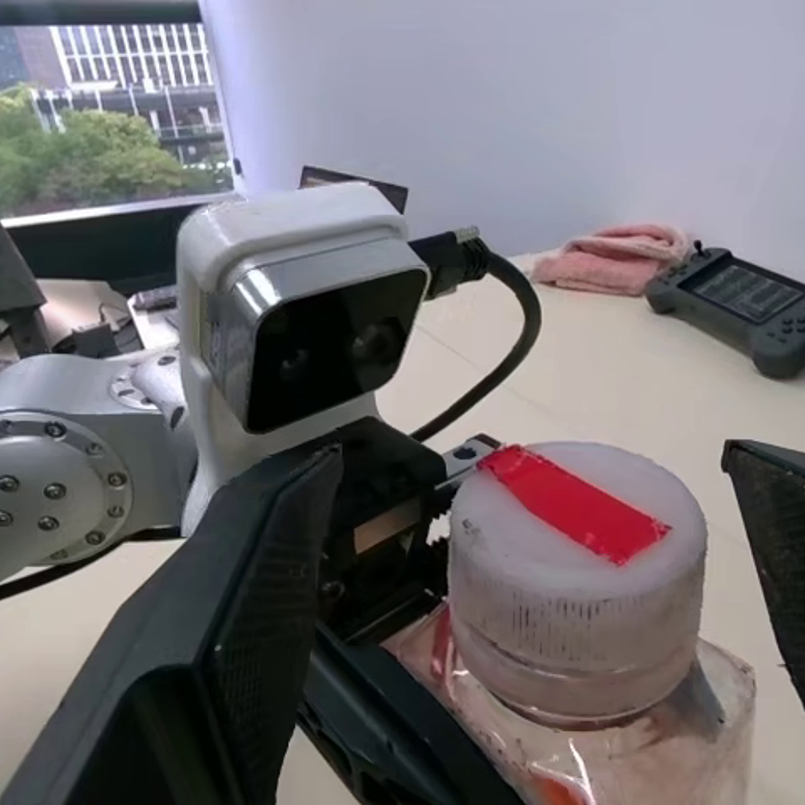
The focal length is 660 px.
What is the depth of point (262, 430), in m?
0.141
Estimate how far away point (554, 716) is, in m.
0.096
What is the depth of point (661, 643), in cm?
9.2
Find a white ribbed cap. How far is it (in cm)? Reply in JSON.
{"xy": [567, 633], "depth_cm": 8.9}
